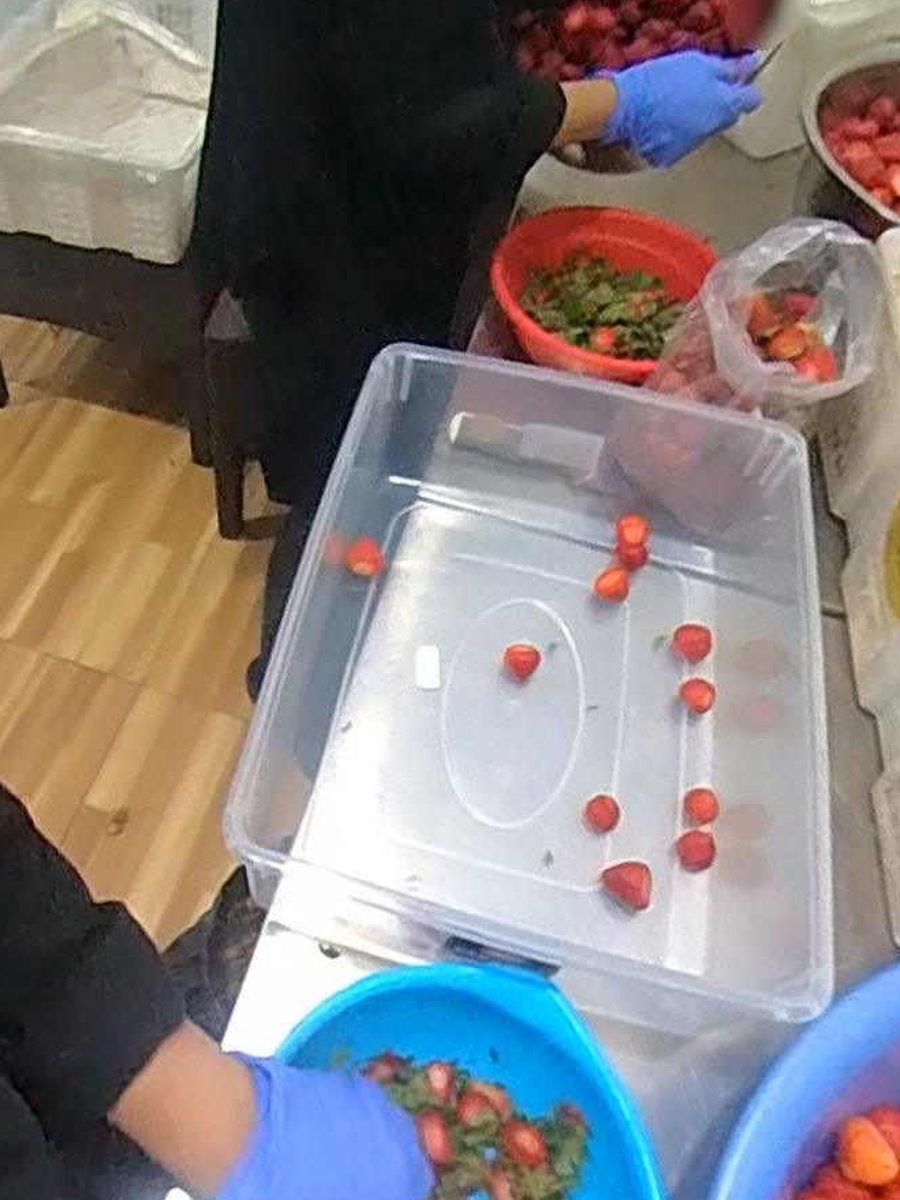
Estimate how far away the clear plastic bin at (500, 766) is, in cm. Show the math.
Opposite edges: (586, 379), (586, 1013)
Physical size ≈ 40.2 cm
Size in the image = 1013 − 379 = 634 px
Focal length ≈ 980 px
Distance = focal length × physical size ÷ size in the image = 980 × 40.2 ÷ 634 = 62.1 cm
